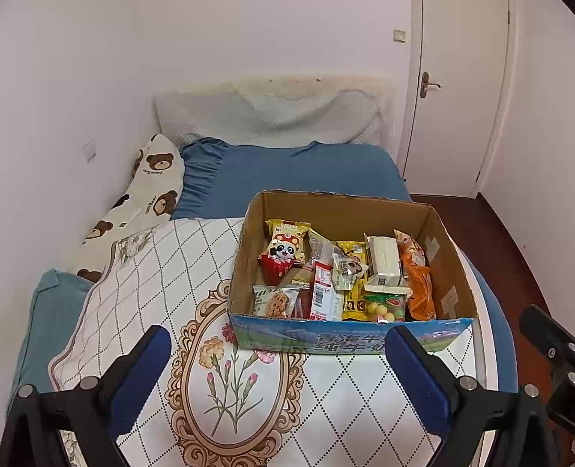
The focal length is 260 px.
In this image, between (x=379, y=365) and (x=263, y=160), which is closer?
(x=379, y=365)

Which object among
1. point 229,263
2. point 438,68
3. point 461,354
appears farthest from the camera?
point 438,68

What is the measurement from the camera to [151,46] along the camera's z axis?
1.14m

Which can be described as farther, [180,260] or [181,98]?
[181,98]

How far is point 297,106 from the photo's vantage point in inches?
56.15

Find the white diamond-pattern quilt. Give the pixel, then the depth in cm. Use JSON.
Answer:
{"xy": [231, 387], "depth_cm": 31.8}

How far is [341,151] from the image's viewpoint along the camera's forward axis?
1483mm

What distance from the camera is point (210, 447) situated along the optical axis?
0.847 ft

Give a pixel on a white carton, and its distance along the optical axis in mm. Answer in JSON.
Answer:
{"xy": [382, 263], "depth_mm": 377}

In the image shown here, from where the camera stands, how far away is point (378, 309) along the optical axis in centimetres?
35.2

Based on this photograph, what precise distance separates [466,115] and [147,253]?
6.687 feet

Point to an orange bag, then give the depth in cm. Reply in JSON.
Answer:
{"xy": [418, 284], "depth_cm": 36.8}

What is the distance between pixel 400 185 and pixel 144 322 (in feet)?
4.11

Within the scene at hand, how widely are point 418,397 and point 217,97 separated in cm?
165.9

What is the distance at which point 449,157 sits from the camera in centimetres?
167.8

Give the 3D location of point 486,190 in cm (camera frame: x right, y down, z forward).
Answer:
(169.6, -39.2, 176.0)

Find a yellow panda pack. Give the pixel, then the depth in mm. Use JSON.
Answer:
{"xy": [285, 246], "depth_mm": 438}

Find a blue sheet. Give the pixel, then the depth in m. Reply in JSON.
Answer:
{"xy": [296, 172], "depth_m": 1.330}

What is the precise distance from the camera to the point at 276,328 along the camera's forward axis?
0.930 ft

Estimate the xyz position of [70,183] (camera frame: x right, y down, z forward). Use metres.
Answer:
(-0.898, -0.228, 0.808)

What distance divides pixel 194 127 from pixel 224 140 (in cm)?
21.4

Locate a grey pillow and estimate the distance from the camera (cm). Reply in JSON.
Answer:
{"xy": [266, 117], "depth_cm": 146.7}

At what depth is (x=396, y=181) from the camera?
125.4 centimetres
